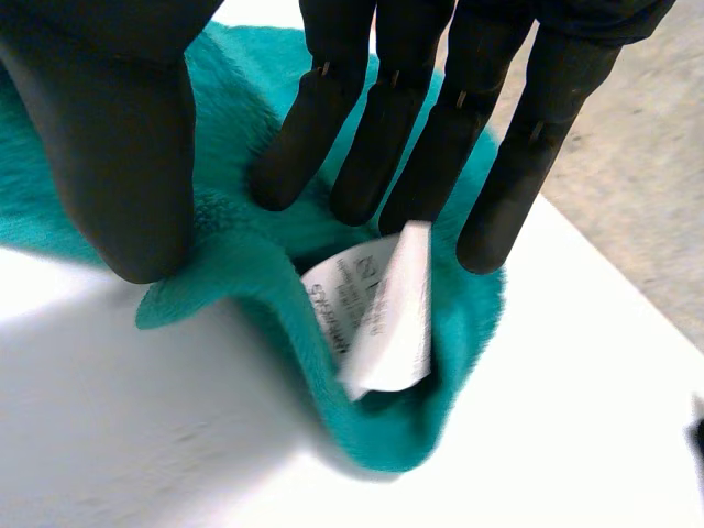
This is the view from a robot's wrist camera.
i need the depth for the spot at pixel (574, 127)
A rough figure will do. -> 54 centimeters
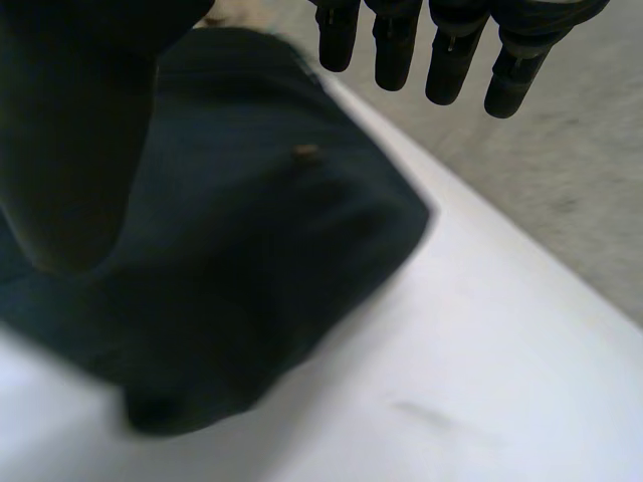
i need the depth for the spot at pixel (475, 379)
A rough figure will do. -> 27 centimeters
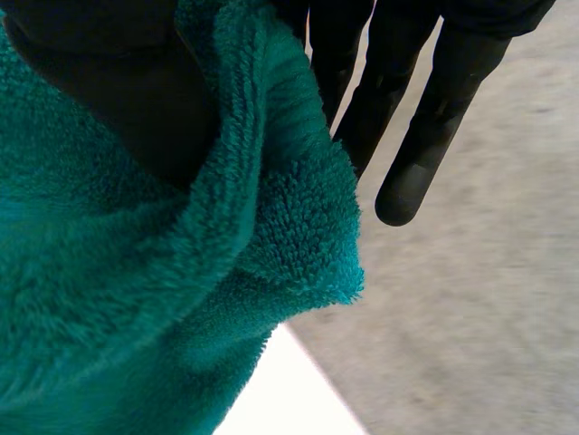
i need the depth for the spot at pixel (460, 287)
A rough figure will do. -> 59 centimeters
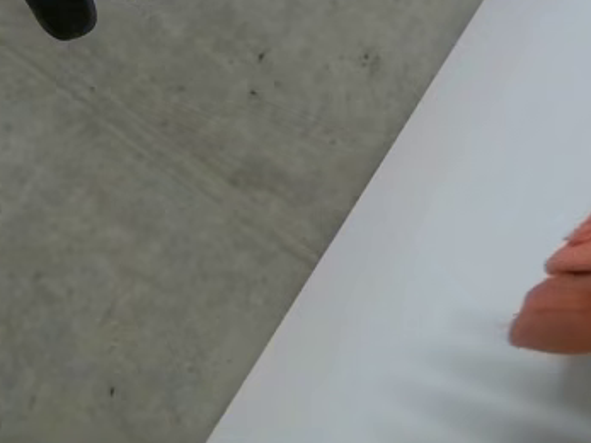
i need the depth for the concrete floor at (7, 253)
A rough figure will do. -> 60 centimeters
